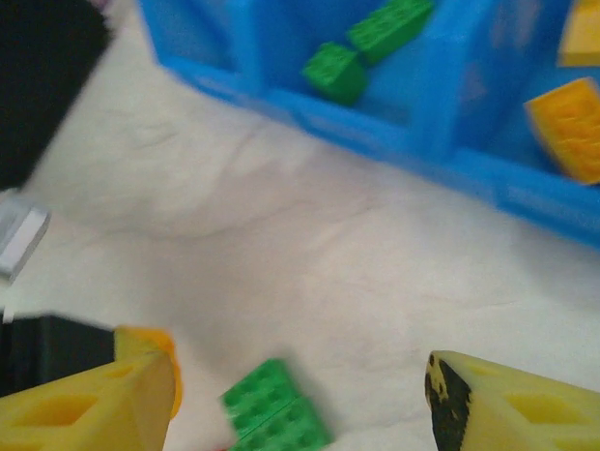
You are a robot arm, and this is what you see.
1. Check whether the distance from the camera to point (125,117) is below 23 cm. (Y/N)
N.
2. From this vantage point, how far off is the green lego seen at (273,415), in cm? Answer in a sentence.
Along the camera's viewing axis, the green lego seen at (273,415) is 24.1 cm out.
3. Okay, point (402,197) versus point (60,269): which one's closer to the camera? Answer in a sentence.
Between point (402,197) and point (60,269), the one that comes first in depth is point (402,197).
4. Point (566,281): how much farther than point (466,442), in cm? Answer in a sentence.
Compared with point (466,442), point (566,281) is farther from the lens by 14.3 cm.
5. What depth would a depth sensor at the camera report for point (304,443), in cm? Answer in a sentence.
Measured from the camera, point (304,443) is 22.7 cm away.
6. From the camera, how far is point (576,134), in cm? Answer in a sentence.
The estimated depth of point (576,134) from the camera is 22.0 cm.
7. What is the distance between the green lego seen at (273,415) and point (125,117), measured point to point, in cm? Reply in plain English.
Straight-line distance, the green lego seen at (273,415) to point (125,117): 40.8 cm.
